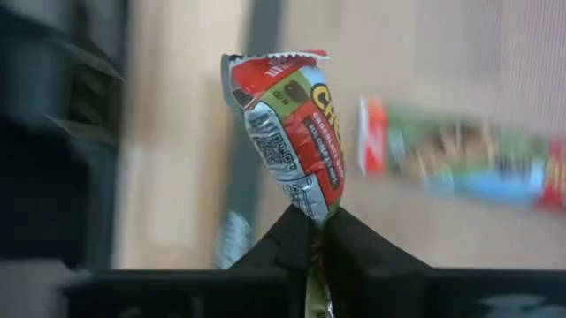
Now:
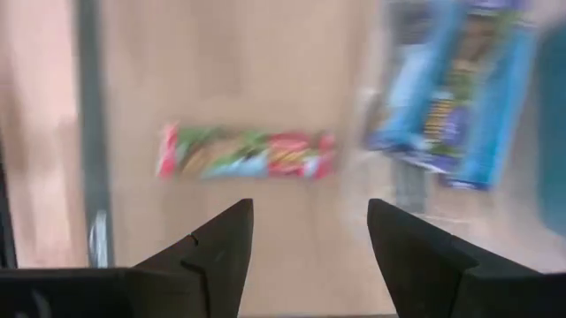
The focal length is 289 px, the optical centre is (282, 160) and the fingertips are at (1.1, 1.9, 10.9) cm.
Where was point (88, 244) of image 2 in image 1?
[214, 243]
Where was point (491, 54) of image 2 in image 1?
out of view
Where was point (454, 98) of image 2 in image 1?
out of view
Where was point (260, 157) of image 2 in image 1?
[538, 175]
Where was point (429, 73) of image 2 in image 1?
out of view
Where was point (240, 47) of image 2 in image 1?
out of view
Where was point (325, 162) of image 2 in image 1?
out of view
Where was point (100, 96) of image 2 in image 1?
[277, 43]
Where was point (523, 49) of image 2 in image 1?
out of view
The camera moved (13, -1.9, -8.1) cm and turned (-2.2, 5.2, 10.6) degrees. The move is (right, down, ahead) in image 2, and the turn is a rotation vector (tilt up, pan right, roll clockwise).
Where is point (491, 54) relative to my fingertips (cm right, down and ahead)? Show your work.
In image 1: out of view, so can't triangulate
Depth by eye ≈ 20.9 cm
Right of the camera ≈ 15.3 cm
Down from the camera ≈ -7.8 cm
From the fingertips = (right, down, depth) − fingertips = (15.3, -7.8, 20.9) − (1.1, 1.9, 10.9) = (14.2, -9.7, 10.0) cm
Between the fingers? no
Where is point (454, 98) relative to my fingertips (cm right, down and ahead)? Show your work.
In image 1: out of view, so can't triangulate
Depth by eye ≈ 21.2 cm
Right of the camera = (x − centre x) × depth ÷ focal length = (454 − 282) × 21.2 ÷ 289 = 12.6 cm
Down from the camera = (y − centre y) × depth ÷ focal length = (98 − 160) × 21.2 ÷ 289 = -4.5 cm
From the fingertips = (right, down, depth) − fingertips = (12.6, -4.5, 21.2) − (1.1, 1.9, 10.9) = (11.5, -6.4, 10.3) cm
Between the fingers? no
